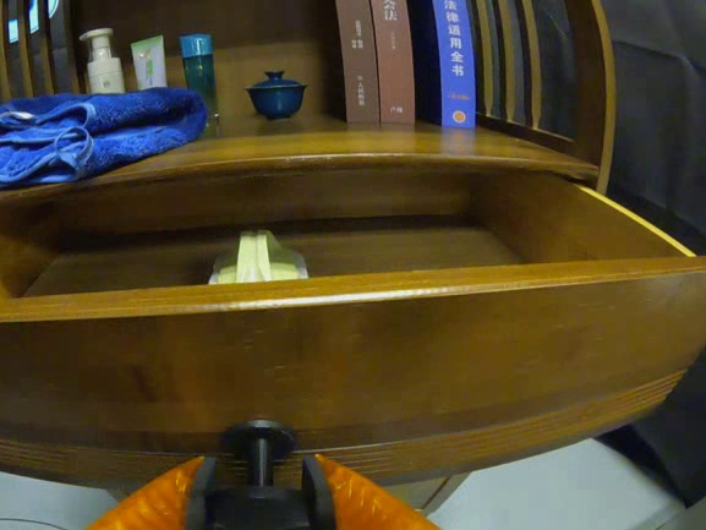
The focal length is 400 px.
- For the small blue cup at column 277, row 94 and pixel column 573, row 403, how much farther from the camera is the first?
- 25.1 cm
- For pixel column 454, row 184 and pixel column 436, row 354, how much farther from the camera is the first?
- 30.5 cm
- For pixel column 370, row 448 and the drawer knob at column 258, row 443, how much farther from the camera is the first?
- 2.0 cm
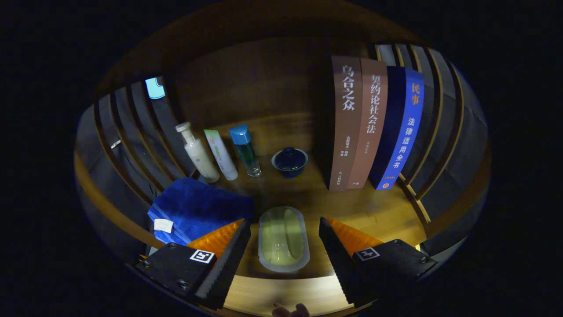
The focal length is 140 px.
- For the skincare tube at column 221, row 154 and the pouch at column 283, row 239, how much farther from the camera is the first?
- 12.9 cm
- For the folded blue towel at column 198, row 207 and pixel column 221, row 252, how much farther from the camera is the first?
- 12.3 cm
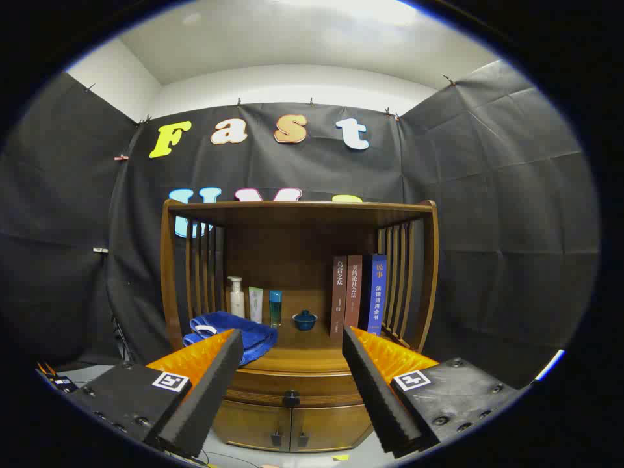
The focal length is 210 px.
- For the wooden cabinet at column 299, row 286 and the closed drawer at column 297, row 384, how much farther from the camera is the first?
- 38.5 cm
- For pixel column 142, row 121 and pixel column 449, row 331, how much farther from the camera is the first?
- 29.7 cm
